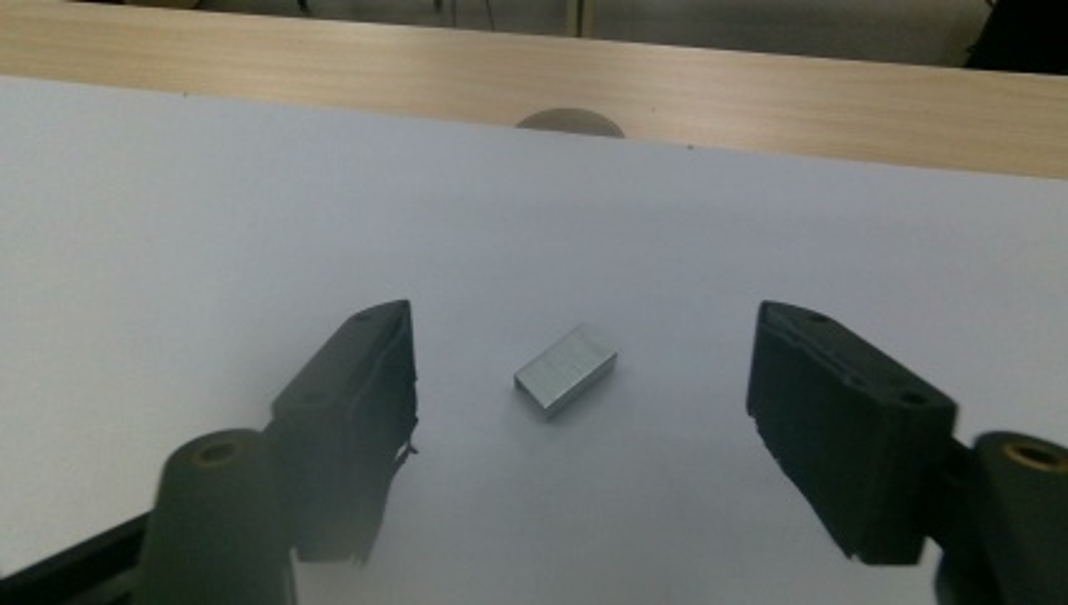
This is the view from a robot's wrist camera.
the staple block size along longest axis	25 millimetres.
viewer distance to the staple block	137 millimetres.
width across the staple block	14 millimetres.
